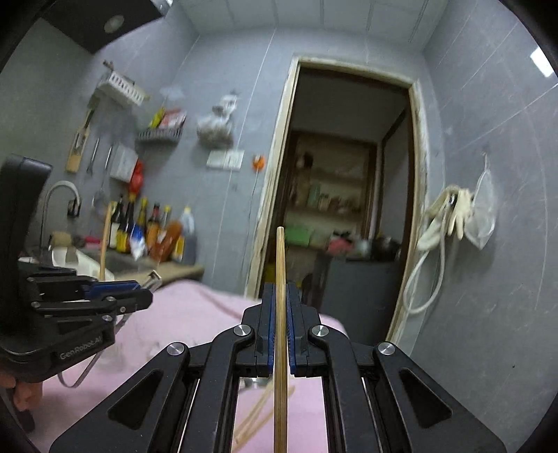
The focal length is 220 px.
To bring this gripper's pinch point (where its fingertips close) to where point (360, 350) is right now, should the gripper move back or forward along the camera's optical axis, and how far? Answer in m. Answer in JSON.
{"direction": "back", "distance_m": 0.061}

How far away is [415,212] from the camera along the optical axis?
0.862 meters

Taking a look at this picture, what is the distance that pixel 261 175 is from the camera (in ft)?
3.034

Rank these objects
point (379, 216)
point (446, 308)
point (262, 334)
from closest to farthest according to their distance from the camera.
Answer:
point (262, 334) → point (446, 308) → point (379, 216)

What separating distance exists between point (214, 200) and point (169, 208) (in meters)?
0.239

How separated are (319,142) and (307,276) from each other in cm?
145.6

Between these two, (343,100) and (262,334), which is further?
(343,100)

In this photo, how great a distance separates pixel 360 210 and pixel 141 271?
2067 millimetres

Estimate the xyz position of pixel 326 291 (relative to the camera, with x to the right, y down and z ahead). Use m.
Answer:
(0.292, 0.348, 1.217)

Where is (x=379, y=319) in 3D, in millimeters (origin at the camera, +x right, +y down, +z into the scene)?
(665, 565, 1199)

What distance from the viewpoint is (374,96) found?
1340 millimetres

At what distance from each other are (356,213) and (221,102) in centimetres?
175.2

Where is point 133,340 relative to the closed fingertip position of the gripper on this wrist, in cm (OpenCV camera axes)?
(-24.1, 14.5, 13.6)

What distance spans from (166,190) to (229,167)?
35.8 centimetres

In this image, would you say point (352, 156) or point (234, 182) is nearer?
point (234, 182)

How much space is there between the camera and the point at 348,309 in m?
1.210

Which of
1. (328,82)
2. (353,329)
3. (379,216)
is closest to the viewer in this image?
(353,329)

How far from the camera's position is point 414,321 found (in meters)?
0.789

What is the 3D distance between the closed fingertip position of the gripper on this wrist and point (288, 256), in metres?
2.089

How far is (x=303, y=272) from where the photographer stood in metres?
2.139

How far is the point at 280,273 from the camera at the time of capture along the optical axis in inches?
5.17

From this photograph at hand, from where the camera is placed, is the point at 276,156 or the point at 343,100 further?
the point at 343,100

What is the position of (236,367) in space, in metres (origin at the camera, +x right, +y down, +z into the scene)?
(-0.014, 0.047, 0.063)

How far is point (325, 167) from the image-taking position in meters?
2.210

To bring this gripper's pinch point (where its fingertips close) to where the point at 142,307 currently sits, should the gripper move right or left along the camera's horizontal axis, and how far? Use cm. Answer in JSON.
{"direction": "left", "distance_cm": 11.8}

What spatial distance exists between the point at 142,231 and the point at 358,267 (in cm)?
119.4

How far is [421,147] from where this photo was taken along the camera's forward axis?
82.6 centimetres
